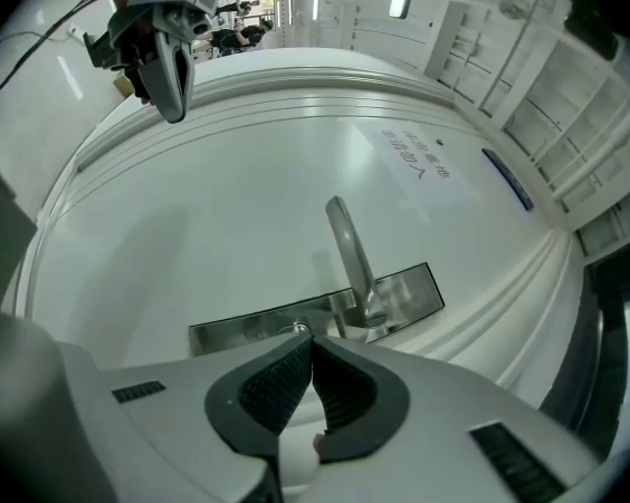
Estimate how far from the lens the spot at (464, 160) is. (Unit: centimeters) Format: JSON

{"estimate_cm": 37.1}

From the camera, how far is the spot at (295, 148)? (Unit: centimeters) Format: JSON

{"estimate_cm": 31.1}

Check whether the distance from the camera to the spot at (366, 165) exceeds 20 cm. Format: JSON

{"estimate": true}

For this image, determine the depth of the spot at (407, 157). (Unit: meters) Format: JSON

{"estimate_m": 0.330}

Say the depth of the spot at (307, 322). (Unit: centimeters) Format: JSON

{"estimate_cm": 18.2}

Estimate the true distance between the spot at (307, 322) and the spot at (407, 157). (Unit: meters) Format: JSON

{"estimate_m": 0.398}

